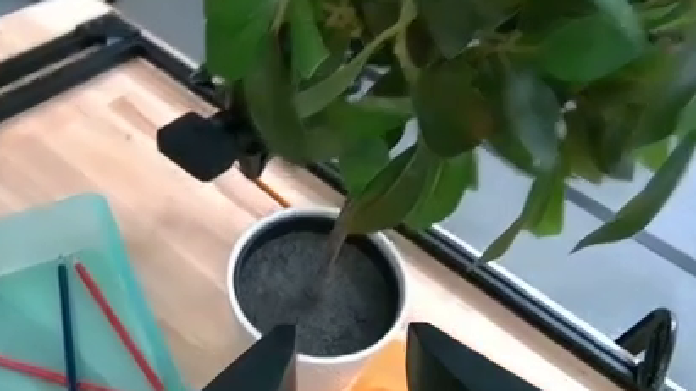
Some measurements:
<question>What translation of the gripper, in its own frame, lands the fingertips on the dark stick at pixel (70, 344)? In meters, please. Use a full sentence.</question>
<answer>Expressed in the hand's own frame, the displacement to the dark stick at pixel (70, 344) is 0.220 m left, 0.191 m down and 0.326 m forward.</answer>
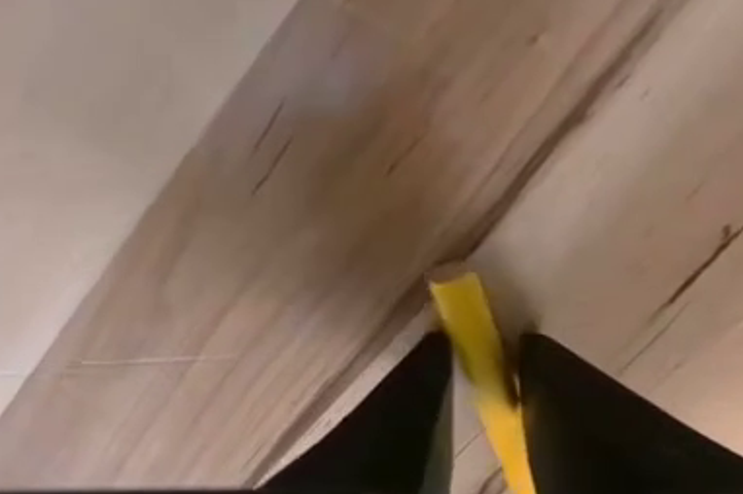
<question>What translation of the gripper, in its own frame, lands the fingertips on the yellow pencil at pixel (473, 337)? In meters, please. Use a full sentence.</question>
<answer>Expressed in the hand's own frame, the displacement to the yellow pencil at pixel (473, 337) is 0.004 m left, 0.006 m up and 0.005 m back.</answer>
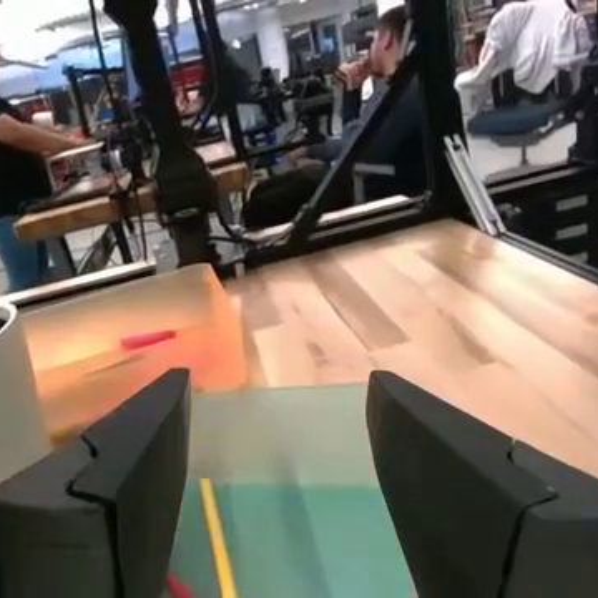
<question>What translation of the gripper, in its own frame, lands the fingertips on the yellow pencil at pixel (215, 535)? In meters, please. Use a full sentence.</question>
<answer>Expressed in the hand's own frame, the displacement to the yellow pencil at pixel (215, 535) is 0.025 m left, 0.183 m down and 0.156 m forward.</answer>
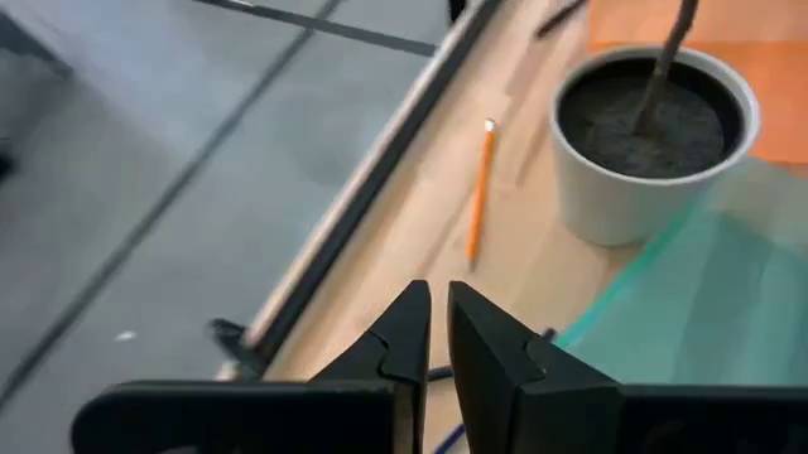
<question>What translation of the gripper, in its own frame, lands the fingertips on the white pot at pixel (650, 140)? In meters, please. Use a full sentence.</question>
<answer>Expressed in the hand's own frame, the displacement to the white pot at pixel (650, 140) is 0.169 m right, 0.016 m up and 0.207 m forward.</answer>
